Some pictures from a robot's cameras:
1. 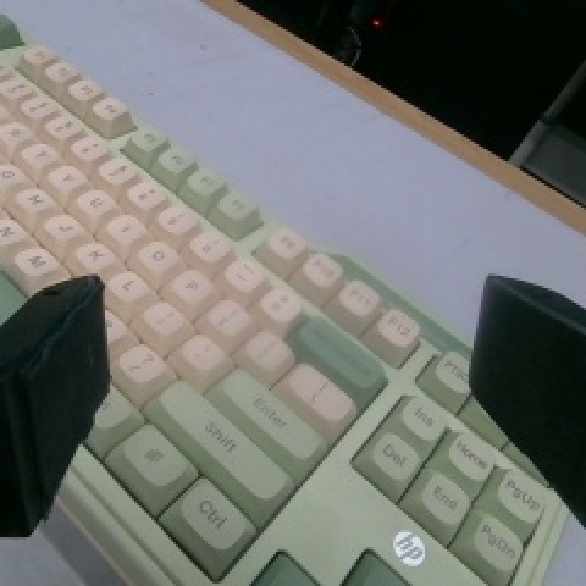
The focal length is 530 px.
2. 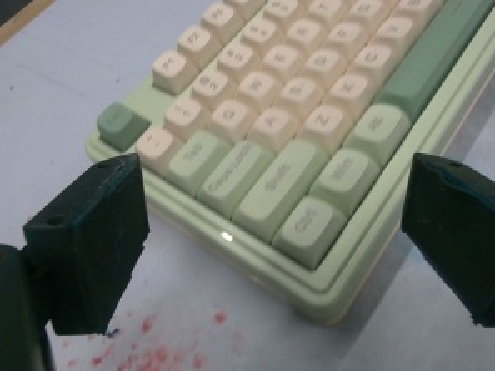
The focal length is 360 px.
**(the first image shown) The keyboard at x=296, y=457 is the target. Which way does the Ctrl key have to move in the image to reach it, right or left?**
right

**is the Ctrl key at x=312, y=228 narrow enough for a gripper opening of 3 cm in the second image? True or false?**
true

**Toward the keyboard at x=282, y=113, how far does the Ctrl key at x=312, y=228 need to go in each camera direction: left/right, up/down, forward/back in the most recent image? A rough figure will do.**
left: 1 cm, up: 4 cm and forward: 3 cm

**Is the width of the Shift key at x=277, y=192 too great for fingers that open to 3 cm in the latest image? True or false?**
false

